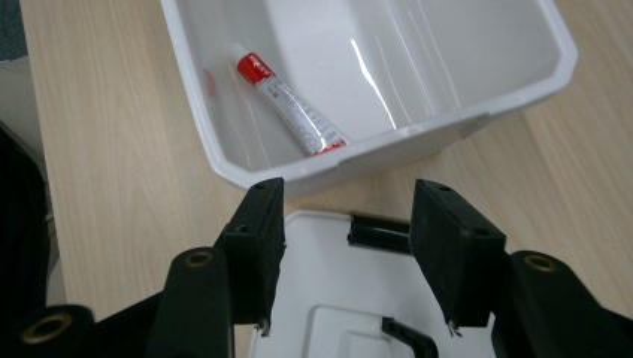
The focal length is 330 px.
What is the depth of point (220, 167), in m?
0.126
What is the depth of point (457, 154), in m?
0.278
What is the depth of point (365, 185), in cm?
27.1
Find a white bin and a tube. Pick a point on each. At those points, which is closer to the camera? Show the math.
White bin: pixel (412, 69), depth ≈ 29.1 cm
Tube: pixel (320, 137), depth ≈ 25.0 cm
Compare the depths: 25.0 < 29.1
Closer to the camera: tube
